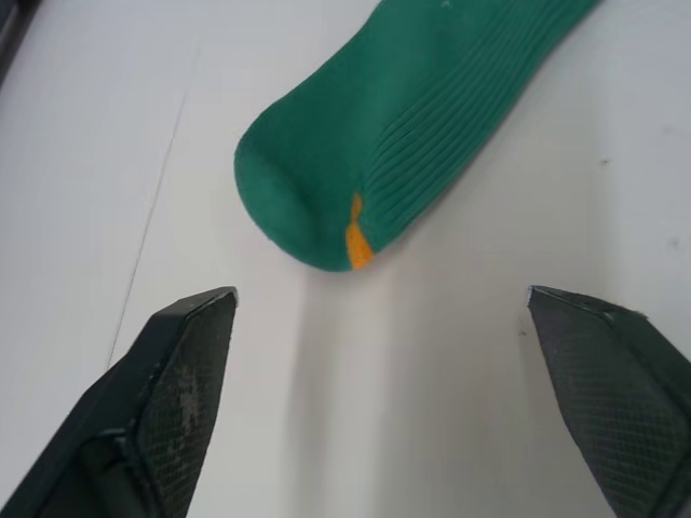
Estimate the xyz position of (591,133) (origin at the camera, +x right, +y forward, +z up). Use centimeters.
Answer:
(7.5, 12.9, 3.8)

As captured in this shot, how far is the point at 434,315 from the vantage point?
0.14m

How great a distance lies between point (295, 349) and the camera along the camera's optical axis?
0.16m

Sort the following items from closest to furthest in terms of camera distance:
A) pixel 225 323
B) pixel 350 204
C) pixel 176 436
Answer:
pixel 176 436, pixel 225 323, pixel 350 204

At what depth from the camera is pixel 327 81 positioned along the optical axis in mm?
138

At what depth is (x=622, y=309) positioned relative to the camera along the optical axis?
0.245 feet

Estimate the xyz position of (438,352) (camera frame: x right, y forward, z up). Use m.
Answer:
(0.029, 0.134, -0.030)

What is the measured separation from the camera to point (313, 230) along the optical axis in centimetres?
13.2

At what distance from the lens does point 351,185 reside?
0.13 meters

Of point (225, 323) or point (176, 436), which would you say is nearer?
point (176, 436)

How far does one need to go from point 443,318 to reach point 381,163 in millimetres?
53

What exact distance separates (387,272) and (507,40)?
0.285 ft

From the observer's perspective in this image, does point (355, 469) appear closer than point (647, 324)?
No

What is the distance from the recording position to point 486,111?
0.14 metres

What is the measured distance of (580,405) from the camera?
7.9 centimetres

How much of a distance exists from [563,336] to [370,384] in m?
0.07

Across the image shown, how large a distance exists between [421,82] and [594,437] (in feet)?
0.36

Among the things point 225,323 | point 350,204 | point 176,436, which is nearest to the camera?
point 176,436

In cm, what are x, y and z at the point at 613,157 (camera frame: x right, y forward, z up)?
(7.9, 12.5, 3.0)

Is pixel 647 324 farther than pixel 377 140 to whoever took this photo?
No

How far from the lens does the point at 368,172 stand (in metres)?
0.13

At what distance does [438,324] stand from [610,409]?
6.9 cm
